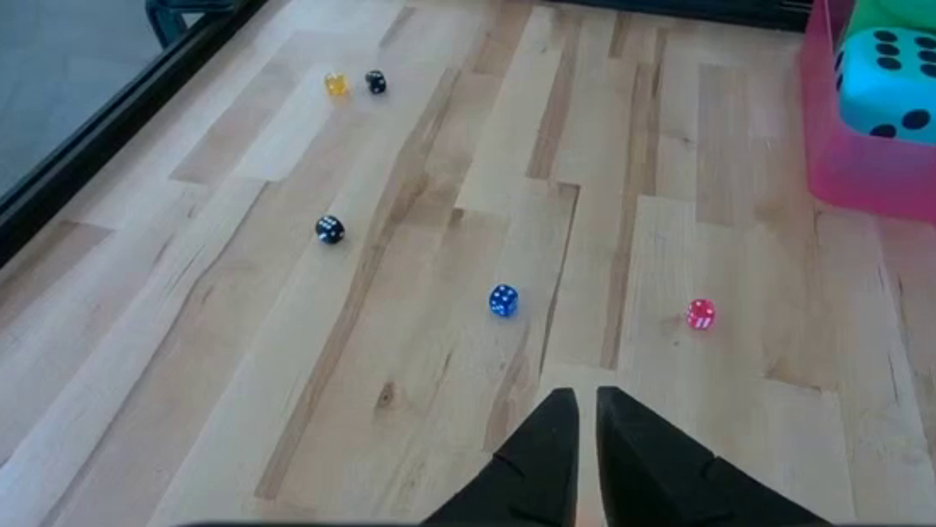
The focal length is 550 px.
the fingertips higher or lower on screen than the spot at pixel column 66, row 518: higher
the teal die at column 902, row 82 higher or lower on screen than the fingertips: higher
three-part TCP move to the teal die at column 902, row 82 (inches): right by 9.4, then up by 3.0, then forward by 12.2
